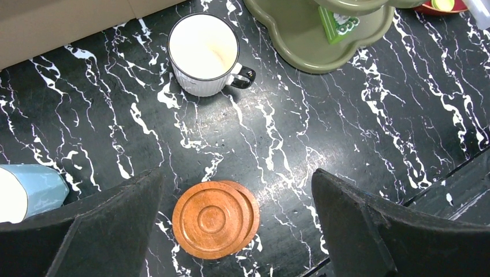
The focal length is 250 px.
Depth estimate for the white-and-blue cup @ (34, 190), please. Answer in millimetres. I'd say 268 millimetres.
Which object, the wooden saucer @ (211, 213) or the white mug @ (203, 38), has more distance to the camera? The farther one is the wooden saucer.
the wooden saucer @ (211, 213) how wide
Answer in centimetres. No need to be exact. That'd be about 11 centimetres.
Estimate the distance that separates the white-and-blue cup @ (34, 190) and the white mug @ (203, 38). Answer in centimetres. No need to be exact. Close to 26 centimetres.
